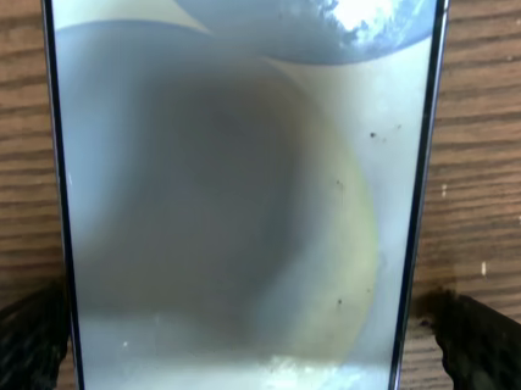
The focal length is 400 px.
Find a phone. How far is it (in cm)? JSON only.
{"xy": [244, 65], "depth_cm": 7.9}
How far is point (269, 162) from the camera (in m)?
0.083
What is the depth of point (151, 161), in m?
0.083
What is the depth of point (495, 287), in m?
0.096
